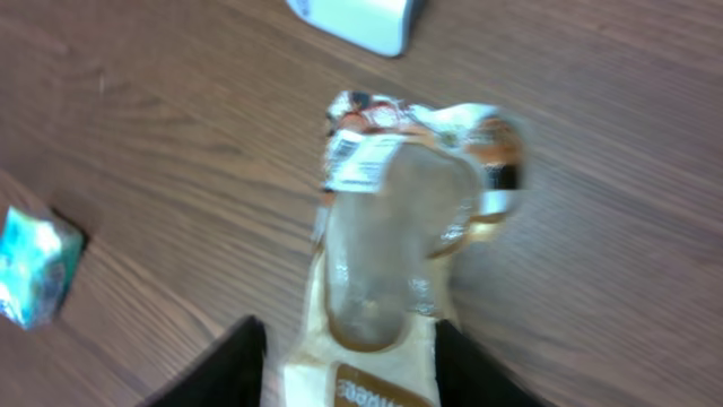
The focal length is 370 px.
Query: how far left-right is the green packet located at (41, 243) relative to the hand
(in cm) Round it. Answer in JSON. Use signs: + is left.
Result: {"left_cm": 23}
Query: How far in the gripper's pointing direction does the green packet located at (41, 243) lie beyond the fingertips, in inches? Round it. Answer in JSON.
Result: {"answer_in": 6}
